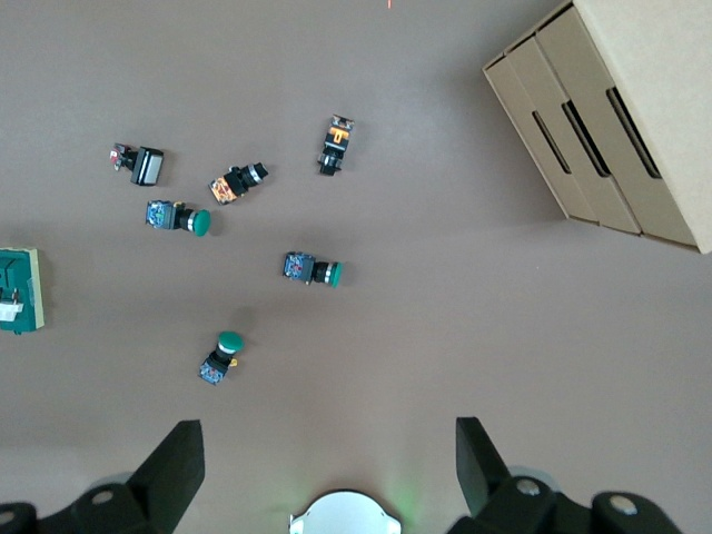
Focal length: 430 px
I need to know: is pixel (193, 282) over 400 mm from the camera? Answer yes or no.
yes

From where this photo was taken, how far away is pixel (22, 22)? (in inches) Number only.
21.8

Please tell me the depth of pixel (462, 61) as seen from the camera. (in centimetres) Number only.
56.6

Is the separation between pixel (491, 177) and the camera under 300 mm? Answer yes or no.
no

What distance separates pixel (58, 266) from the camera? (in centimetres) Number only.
63.0

